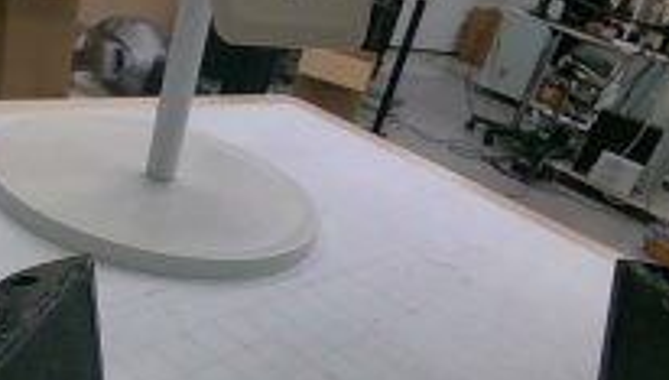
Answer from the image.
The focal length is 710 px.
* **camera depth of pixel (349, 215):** 0.52 m
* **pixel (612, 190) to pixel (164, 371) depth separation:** 3.25 m
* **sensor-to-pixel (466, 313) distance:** 0.42 m
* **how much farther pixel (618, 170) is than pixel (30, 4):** 1.37 m
